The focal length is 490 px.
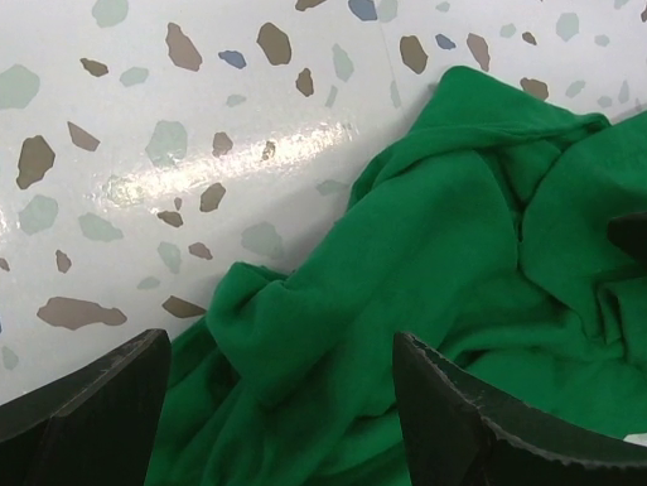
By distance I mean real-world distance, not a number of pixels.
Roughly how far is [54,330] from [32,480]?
0.126 m

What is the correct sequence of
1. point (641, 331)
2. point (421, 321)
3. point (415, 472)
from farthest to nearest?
point (641, 331)
point (421, 321)
point (415, 472)

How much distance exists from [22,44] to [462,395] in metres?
0.195

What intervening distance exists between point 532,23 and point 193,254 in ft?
0.730

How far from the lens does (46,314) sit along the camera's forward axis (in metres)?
0.181

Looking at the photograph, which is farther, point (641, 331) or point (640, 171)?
point (640, 171)

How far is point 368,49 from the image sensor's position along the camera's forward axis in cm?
23.7

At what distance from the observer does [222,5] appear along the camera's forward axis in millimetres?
211

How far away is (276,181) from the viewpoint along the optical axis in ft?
0.711

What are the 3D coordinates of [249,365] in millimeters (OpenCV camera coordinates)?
(-26, 43, 170)

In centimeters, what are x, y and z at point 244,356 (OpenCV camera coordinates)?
(-2.8, 4.0, 17.0)

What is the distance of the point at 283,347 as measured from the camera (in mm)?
171

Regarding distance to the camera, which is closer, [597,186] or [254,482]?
[254,482]

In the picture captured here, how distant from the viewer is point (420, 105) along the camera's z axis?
246mm

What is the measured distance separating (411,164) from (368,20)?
82 millimetres

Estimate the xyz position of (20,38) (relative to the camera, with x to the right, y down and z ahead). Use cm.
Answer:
(-11.4, -7.7, 18.2)

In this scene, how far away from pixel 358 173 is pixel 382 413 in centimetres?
10.7

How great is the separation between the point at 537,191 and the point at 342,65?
0.113 m

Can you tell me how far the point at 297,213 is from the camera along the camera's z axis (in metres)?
0.220

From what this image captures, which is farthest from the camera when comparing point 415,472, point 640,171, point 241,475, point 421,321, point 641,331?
point 640,171

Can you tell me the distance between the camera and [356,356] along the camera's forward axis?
0.600 feet

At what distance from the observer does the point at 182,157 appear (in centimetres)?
20.2

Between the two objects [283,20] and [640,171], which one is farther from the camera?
[640,171]
